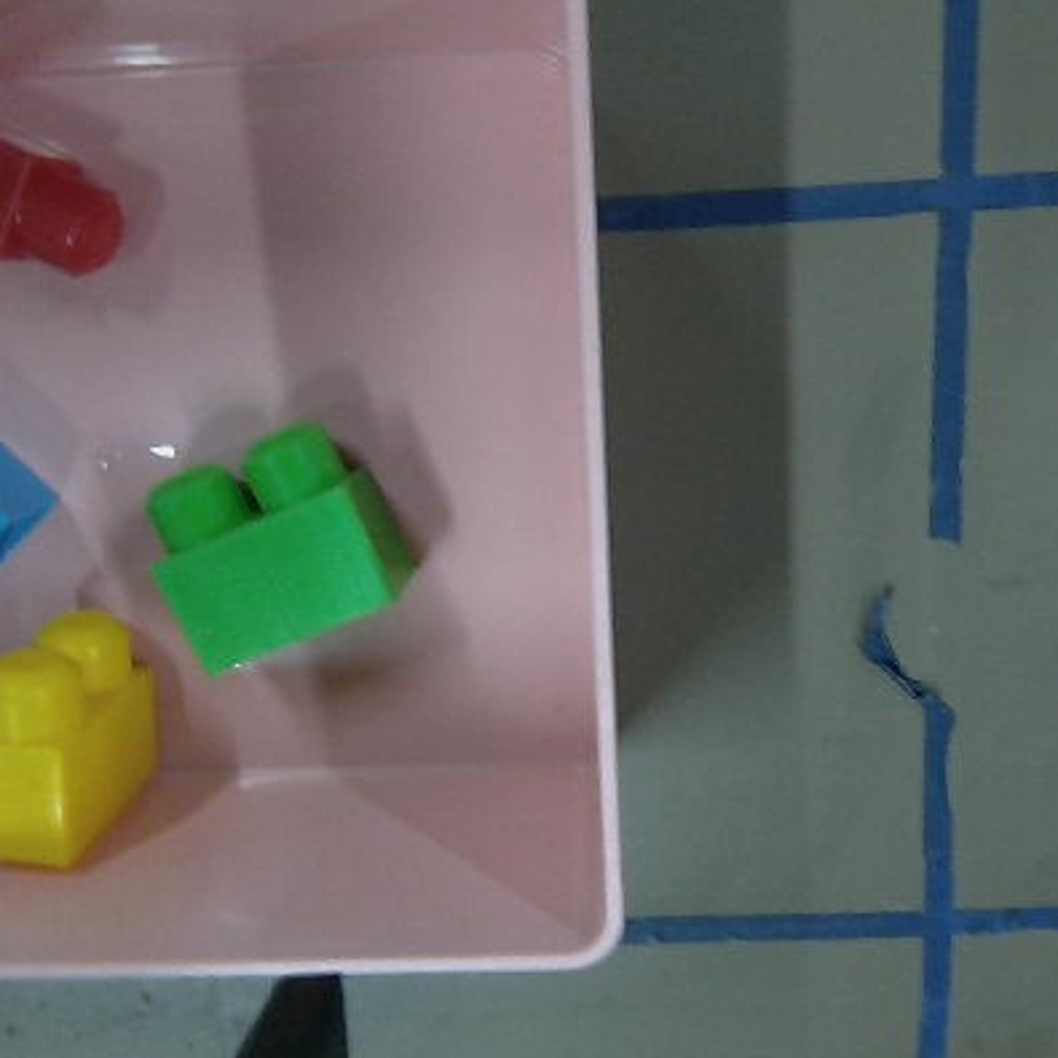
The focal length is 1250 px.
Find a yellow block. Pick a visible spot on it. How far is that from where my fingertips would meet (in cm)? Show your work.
Where the fingertips would meet: at (718, 997), depth ≈ 16.0 cm
Yellow block: at (60, 751), depth ≈ 35.6 cm
Forward = object depth - fingertip depth = 35.6 - 16.0 = 19.6 cm
Right of the fingertips ≈ -17.4 cm
Down from the fingertips ≈ 0.0 cm
Distance = √(forward² + right² + down²) = √(19.6² + (-17.4)² + 0.0²) = 26.2 cm
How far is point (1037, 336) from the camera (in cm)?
39.3
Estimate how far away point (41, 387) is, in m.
0.389
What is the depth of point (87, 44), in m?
0.335
